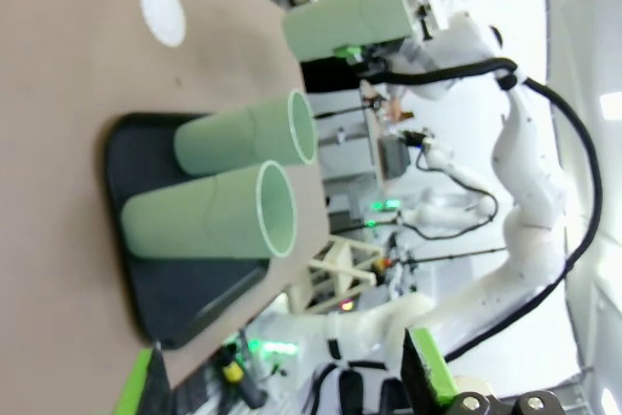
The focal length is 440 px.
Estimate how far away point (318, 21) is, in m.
0.534
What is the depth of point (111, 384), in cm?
38.5
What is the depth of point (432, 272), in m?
2.756
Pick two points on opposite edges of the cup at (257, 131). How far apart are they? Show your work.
Real span ≈ 17.2 cm
Edge pixels: (174, 140), (315, 126)
Span in pixels = √((315 - 174)² + (140 - 126)²) = 142 px
